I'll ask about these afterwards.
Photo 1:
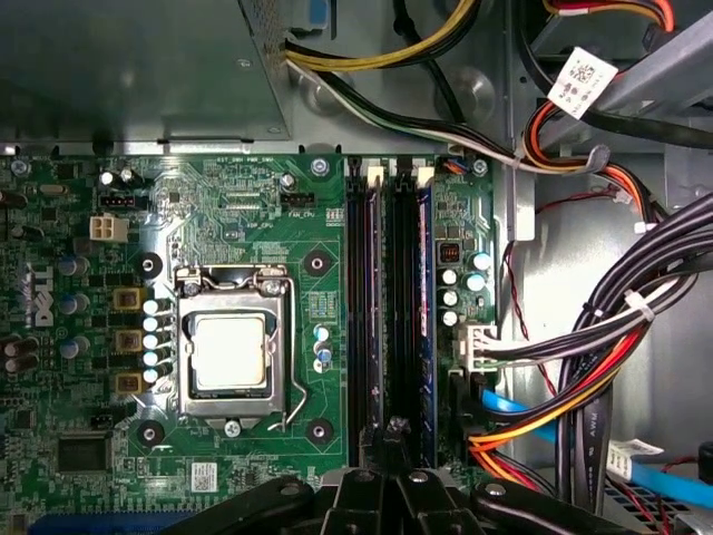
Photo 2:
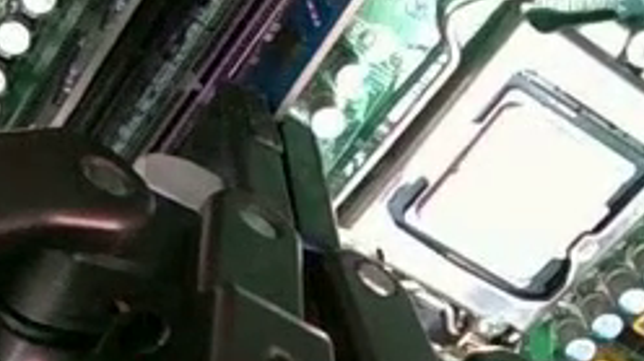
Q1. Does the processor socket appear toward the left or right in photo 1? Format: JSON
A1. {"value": "left"}

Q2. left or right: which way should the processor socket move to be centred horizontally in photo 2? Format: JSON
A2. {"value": "left"}

